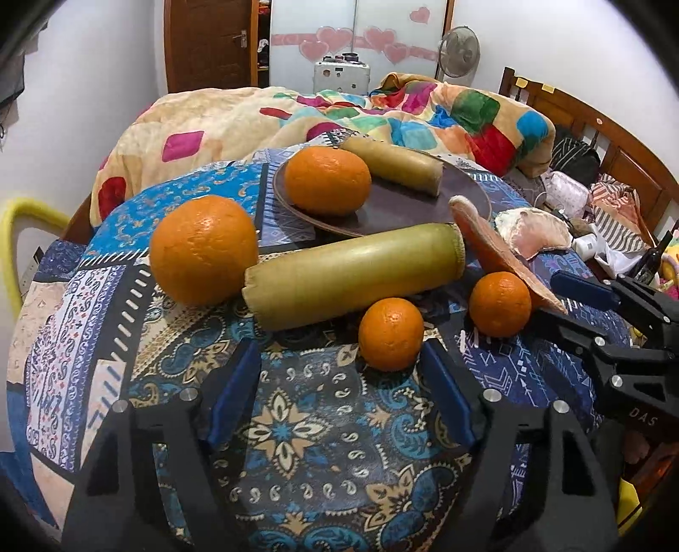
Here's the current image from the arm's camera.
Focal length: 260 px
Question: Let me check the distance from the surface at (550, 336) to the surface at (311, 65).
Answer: 211.0 cm

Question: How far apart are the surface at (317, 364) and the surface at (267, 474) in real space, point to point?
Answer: 5.8 cm

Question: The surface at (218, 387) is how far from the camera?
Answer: 7.7 cm

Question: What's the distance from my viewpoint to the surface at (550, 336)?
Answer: 10.8 cm

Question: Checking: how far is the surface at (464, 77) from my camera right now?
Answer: 135.3 cm

